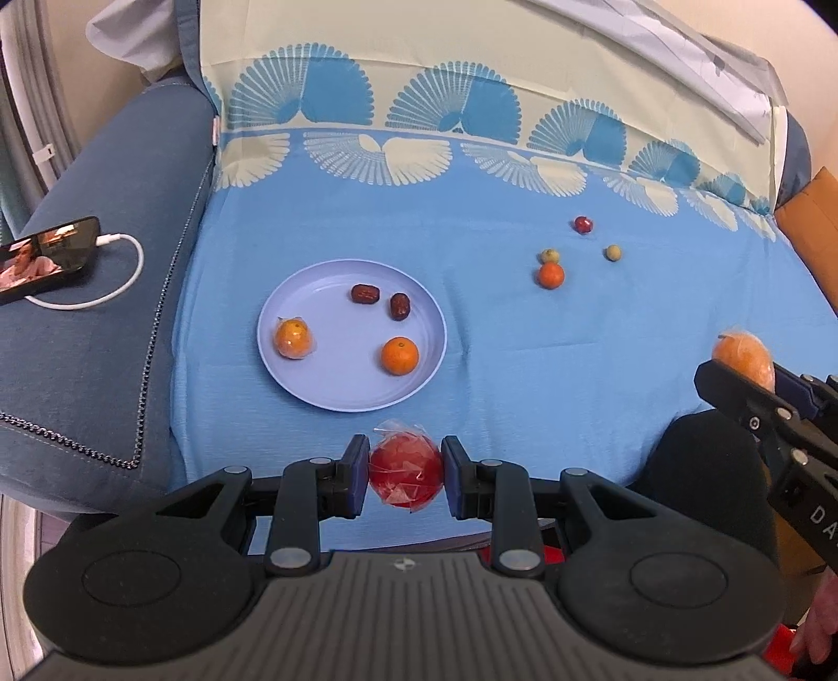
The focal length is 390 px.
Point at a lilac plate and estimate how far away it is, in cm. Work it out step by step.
Pixel: (272, 361)
Edges: (256, 336), (447, 336)
Span in pixels = 447 − 256 = 191 px
Physical span ≈ 20.4 cm
Depth = focal length × physical span ÷ span in pixels = 390 × 20.4 ÷ 191 = 41.7 cm
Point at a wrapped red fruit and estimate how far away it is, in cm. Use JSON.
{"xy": [406, 474], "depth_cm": 13.2}
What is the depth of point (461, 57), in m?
0.573
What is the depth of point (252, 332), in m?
0.410
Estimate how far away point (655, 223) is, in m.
0.680
